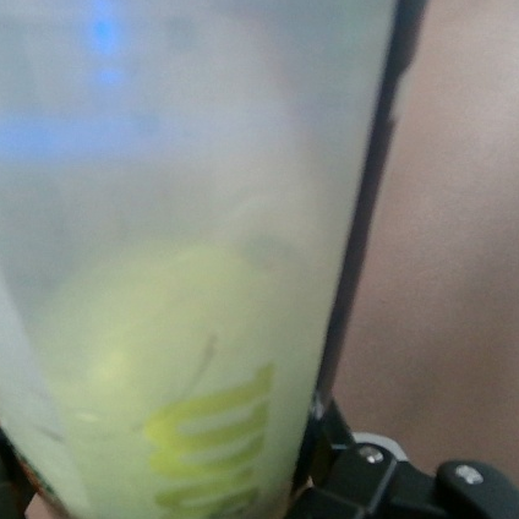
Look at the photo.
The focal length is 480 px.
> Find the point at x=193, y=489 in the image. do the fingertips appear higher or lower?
higher
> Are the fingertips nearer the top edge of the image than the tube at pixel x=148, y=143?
no
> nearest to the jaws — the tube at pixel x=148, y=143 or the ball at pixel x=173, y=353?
ball
